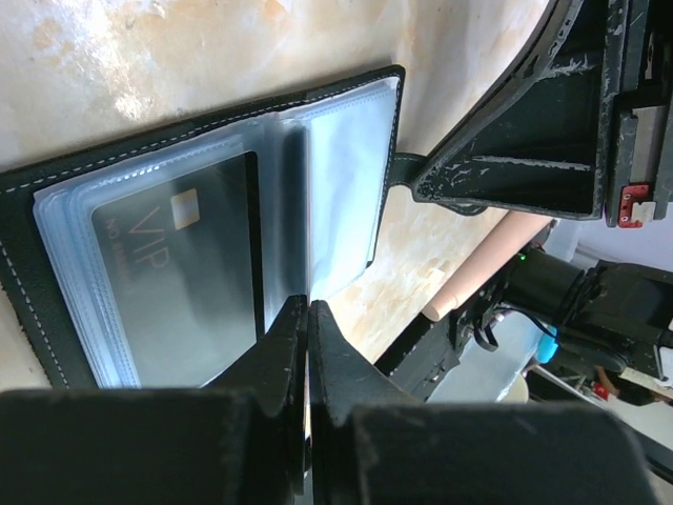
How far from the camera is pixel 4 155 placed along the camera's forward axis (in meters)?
0.096

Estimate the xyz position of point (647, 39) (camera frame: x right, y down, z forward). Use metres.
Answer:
(0.099, -0.068, 0.151)

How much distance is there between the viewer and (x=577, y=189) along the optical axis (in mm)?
194

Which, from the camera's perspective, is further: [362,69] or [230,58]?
[362,69]

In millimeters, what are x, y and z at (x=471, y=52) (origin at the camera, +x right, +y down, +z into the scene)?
(69, -103, 238)

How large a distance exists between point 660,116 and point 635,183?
2.6cm

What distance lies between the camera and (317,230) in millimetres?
183

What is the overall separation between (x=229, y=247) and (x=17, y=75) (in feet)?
0.262

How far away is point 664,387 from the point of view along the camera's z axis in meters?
0.395

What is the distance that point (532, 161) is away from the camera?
0.624 ft

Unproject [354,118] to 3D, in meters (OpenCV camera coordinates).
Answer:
(0.007, -0.050, 0.170)

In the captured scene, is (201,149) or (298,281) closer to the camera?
(201,149)

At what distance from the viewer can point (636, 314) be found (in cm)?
36.7

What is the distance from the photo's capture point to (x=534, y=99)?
0.180 metres

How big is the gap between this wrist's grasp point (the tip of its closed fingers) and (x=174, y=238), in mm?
48

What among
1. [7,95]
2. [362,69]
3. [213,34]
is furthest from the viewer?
[362,69]

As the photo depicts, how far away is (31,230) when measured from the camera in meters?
0.101

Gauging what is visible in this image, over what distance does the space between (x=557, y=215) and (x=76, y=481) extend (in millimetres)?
203

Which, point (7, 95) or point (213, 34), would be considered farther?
point (213, 34)

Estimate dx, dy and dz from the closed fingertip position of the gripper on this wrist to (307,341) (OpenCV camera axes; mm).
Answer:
(3, 2, -42)

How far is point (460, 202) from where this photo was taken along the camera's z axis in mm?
222

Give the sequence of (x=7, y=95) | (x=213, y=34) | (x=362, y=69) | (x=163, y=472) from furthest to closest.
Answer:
(x=362, y=69)
(x=213, y=34)
(x=7, y=95)
(x=163, y=472)

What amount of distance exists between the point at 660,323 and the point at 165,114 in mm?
384

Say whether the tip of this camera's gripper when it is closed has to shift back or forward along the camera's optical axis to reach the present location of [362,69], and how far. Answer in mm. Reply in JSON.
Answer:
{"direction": "forward", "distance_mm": 29}

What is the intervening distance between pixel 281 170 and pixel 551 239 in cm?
55.5

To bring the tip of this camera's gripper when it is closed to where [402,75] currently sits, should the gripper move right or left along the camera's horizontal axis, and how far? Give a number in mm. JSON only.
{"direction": "right", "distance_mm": 37}

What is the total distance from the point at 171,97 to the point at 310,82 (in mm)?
55
